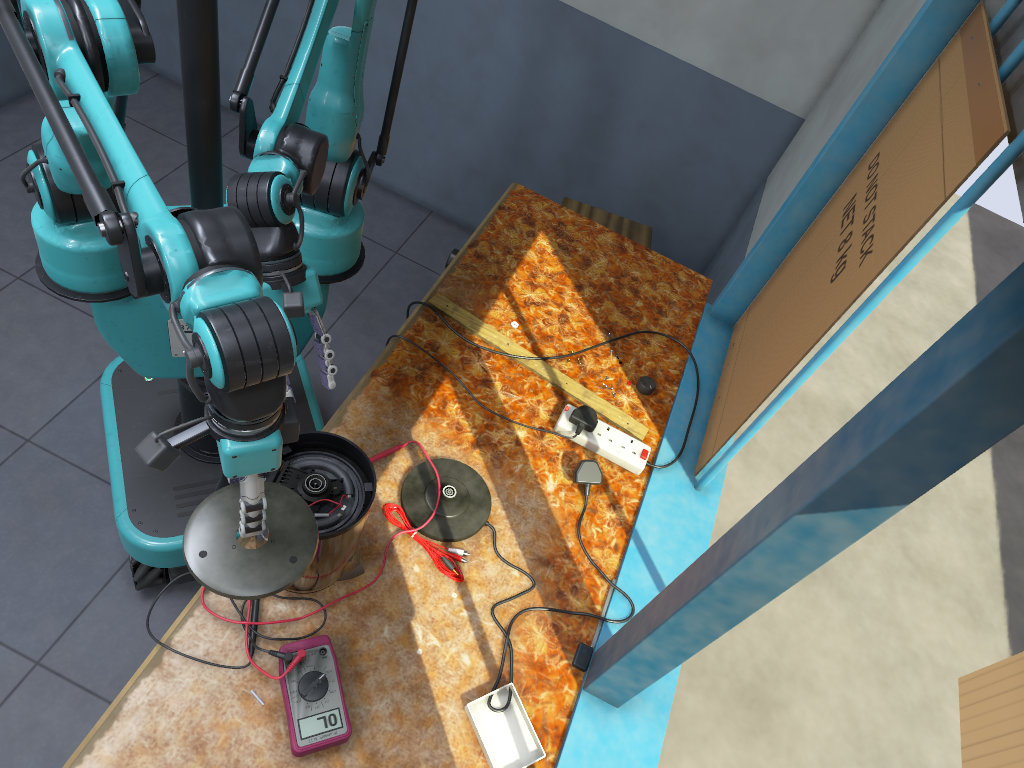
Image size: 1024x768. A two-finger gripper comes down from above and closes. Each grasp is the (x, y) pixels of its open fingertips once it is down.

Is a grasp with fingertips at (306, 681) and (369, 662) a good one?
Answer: No

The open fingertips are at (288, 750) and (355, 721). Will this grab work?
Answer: No

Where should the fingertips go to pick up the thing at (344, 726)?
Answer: [[276, 705], [347, 684]]

